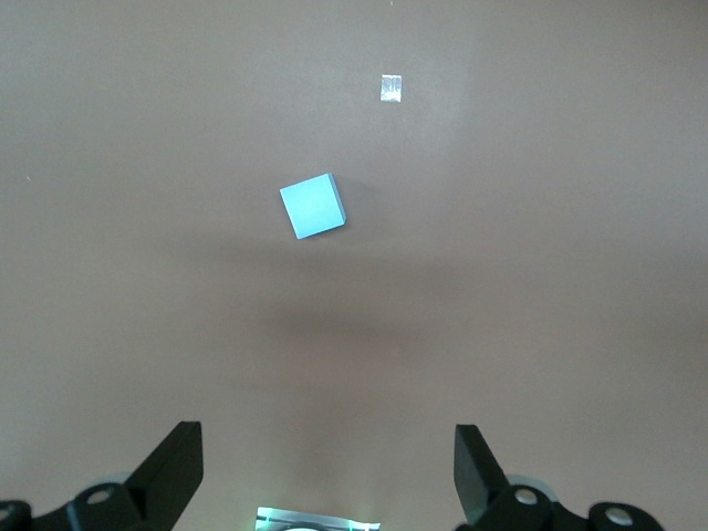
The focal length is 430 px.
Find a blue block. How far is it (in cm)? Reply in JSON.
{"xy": [313, 204], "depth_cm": 50.0}
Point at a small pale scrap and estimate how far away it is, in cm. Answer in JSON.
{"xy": [392, 82], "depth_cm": 51.0}
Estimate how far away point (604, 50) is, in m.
0.50
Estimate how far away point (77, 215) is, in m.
0.56
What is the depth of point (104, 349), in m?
0.61
